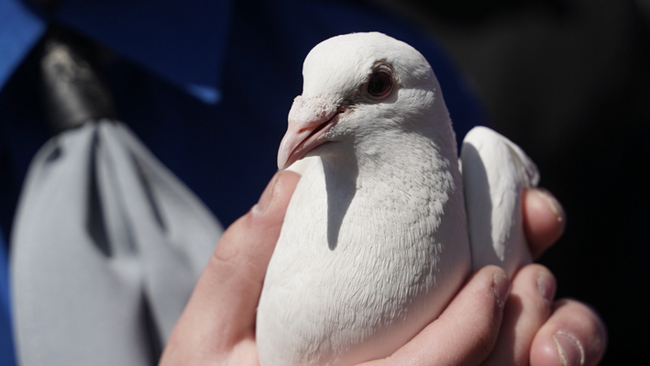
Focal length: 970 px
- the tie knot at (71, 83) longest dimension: 3.7 centimeters
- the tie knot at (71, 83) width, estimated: 2.3 centimeters
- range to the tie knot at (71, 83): 36.8 centimeters
